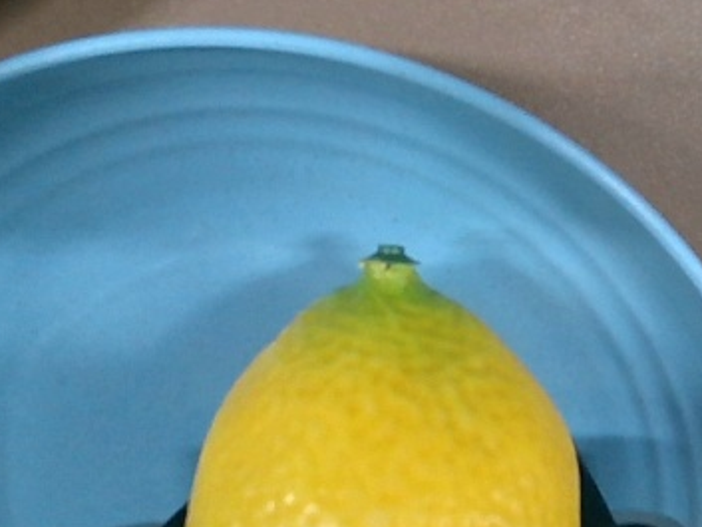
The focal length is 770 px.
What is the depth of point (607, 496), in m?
0.148
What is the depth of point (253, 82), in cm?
12.9
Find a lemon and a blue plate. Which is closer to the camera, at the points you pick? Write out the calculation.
Lemon: pixel (384, 504), depth ≈ 9.2 cm
Blue plate: pixel (70, 239), depth ≈ 13.9 cm
Comparison: 9.2 < 13.9
Closer: lemon
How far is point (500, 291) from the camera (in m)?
0.143
